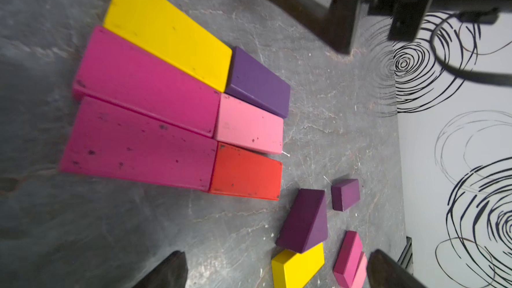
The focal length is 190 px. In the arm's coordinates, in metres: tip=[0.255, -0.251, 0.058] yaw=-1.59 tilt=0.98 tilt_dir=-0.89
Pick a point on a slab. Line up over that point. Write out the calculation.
Slab: at (122, 75)
Where the gripper would land: (217, 235)
Error right in the image ≈ -0.058 m
Error up in the image ≈ 0.079 m
Image right, in the arm's axes = (cos(yaw), sin(yaw)) = (cos(-1.59), sin(-1.59)) = (-0.019, -1.000)
Image up, in the arm's axes = (-sin(yaw), cos(yaw)) = (1.000, -0.019)
Move = error right * image right + error up * image up = -0.058 * (-0.019, -1.000) + 0.079 * (1.000, -0.019) = (0.080, 0.056) m
New position = tip + move = (0.255, -0.251) + (0.080, 0.056) = (0.335, -0.195) m
Distance to move = sqrt(0.080^2 + 0.056^2) = 0.098 m
Lined up before the move (within 0.02 m)? 0.098 >= 0.02, so no
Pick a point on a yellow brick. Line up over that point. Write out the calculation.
Yellow brick: at (143, 18)
Where the gripper would land: (217, 235)
Error right in the image ≈ -0.051 m
Error up in the image ≈ 0.108 m
Image right, in the arm's axes = (cos(yaw), sin(yaw)) = (cos(-1.59), sin(-1.59)) = (-0.019, -1.000)
Image up, in the arm's axes = (-sin(yaw), cos(yaw)) = (1.000, -0.019)
Move = error right * image right + error up * image up = -0.051 * (-0.019, -1.000) + 0.108 * (1.000, -0.019) = (0.109, 0.049) m
New position = tip + move = (0.255, -0.251) + (0.109, 0.049) = (0.364, -0.202) m
Distance to move = sqrt(0.109^2 + 0.049^2) = 0.120 m
Lined up before the move (within 0.02 m)? 0.120 >= 0.02, so no
